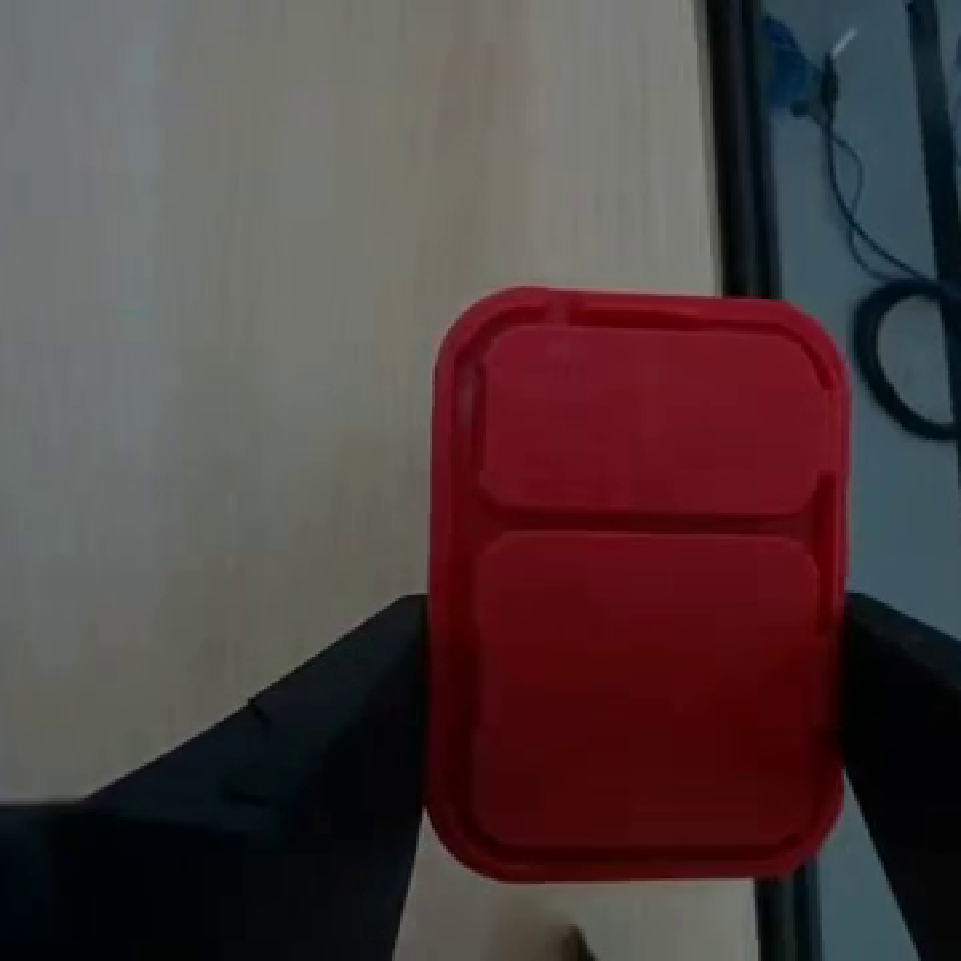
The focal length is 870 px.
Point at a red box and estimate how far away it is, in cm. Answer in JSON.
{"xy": [636, 412], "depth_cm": 9.2}
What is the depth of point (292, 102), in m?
0.193
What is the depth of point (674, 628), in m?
0.092
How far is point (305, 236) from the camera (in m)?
0.190
